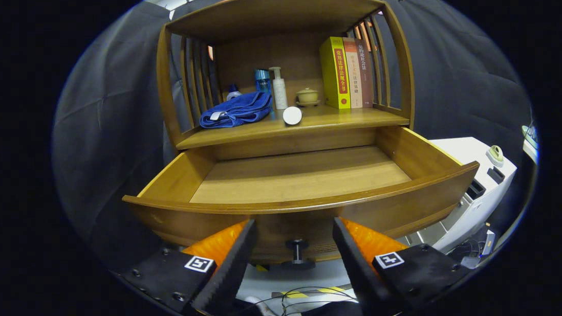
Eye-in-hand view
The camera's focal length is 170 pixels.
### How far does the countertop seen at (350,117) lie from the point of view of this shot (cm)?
The depth is 35.3 cm.

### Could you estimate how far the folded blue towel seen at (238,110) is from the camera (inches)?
16.0 in or so.

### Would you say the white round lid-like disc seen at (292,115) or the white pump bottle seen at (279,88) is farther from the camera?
Probably the white pump bottle.

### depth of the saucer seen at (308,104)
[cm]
The saucer seen at (308,104) sits about 55.9 cm away.

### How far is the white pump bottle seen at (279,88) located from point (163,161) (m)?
Estimated: 0.758 m.

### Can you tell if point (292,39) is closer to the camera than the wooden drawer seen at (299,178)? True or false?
False.

